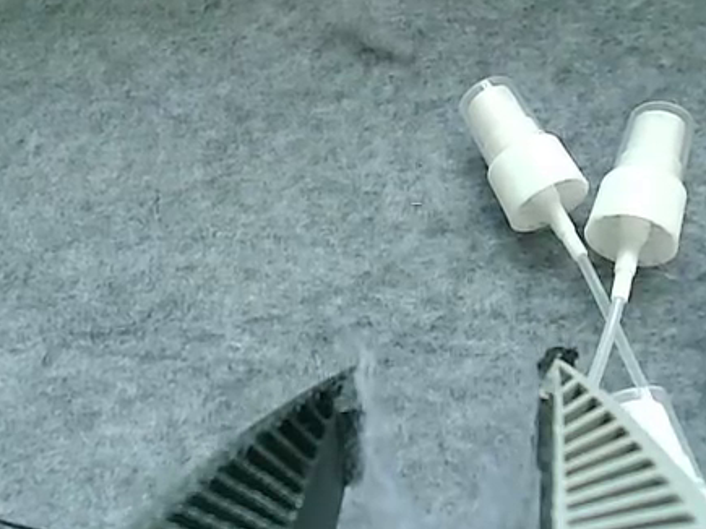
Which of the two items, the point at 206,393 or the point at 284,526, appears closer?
the point at 284,526

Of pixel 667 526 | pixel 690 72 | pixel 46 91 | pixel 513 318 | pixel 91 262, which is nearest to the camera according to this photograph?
pixel 667 526

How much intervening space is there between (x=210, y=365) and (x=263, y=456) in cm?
10.5

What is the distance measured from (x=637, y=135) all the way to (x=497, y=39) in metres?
0.07

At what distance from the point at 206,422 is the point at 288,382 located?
0.081ft

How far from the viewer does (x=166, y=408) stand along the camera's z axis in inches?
8.13

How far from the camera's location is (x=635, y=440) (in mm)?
105

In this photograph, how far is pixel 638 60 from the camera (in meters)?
0.22

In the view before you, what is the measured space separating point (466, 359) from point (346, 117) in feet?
0.31

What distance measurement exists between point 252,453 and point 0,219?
18.7 cm

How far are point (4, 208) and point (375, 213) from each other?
133 mm

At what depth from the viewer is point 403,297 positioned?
0.670 feet

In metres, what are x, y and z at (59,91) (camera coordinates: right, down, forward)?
(-0.110, -0.065, 0.283)

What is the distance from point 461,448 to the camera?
180 mm

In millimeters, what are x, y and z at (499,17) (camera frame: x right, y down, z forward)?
(49, -83, 246)

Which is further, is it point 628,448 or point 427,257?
point 427,257

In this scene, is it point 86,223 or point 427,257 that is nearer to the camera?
point 427,257

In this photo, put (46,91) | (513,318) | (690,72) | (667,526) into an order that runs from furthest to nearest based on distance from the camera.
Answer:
(46,91), (690,72), (513,318), (667,526)

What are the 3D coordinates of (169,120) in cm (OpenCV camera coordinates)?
(-6.4, -5.0, 26.1)

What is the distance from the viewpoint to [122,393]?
0.21 meters

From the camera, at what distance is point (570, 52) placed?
23.1cm

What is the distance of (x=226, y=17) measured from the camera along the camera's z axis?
11.03 inches

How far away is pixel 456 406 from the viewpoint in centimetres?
18.5
